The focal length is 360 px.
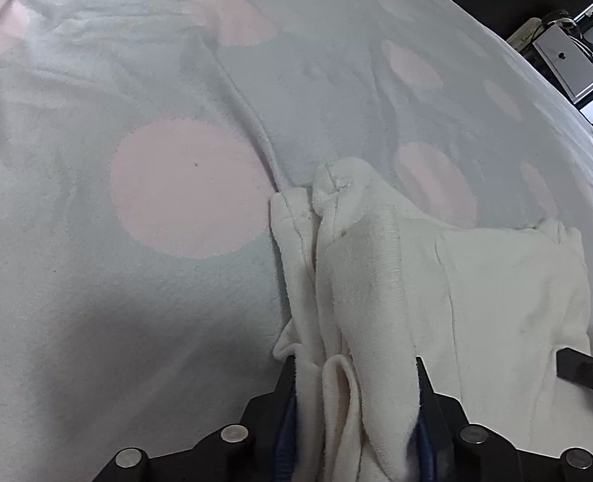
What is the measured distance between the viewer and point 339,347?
109 mm

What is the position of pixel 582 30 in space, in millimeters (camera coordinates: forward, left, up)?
(1135, -1344, 1127)

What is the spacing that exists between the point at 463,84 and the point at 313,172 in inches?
10.89

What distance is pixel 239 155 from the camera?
161 millimetres

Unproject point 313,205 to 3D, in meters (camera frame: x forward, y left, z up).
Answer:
(0.152, -0.007, 0.015)

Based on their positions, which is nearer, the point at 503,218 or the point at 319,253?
the point at 319,253

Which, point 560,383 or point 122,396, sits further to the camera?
point 560,383

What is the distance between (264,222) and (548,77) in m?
1.37

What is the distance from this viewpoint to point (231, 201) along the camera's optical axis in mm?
148

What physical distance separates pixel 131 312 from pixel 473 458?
11.1 cm

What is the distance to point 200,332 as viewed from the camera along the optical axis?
0.393 ft

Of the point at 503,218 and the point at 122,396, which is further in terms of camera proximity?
the point at 503,218

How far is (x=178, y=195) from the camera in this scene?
0.14m

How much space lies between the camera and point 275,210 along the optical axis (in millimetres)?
152

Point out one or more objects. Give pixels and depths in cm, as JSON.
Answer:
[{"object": "cream white garment", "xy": [469, 309], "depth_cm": 15.9}, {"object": "bed cover", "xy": [119, 111], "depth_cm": 14.6}]

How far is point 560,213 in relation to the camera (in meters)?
0.30

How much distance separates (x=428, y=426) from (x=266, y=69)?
0.20 m

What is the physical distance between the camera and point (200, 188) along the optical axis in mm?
145
